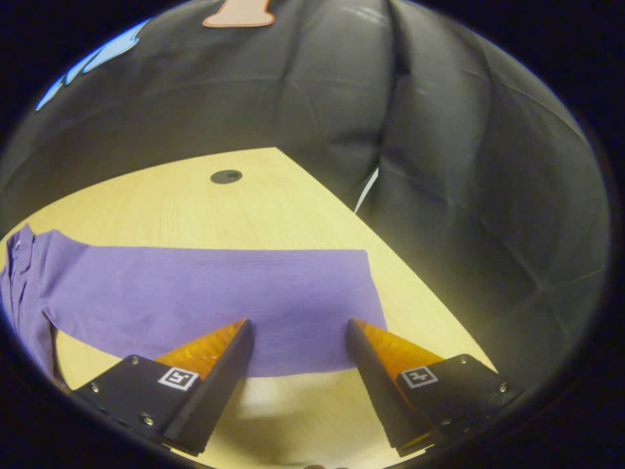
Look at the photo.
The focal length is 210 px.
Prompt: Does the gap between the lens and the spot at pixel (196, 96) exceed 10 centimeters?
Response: yep

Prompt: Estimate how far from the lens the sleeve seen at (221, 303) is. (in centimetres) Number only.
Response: 14.6

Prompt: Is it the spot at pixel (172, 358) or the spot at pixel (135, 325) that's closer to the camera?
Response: spot at pixel (172, 358)

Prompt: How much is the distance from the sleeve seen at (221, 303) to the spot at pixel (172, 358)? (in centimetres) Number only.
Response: 7.8

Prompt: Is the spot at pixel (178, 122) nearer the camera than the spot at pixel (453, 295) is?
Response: yep

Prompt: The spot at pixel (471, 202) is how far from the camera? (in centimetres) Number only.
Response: 34.6

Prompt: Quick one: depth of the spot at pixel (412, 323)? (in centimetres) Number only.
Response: 15.6

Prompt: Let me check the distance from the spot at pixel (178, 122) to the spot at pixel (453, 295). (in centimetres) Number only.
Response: 78.8

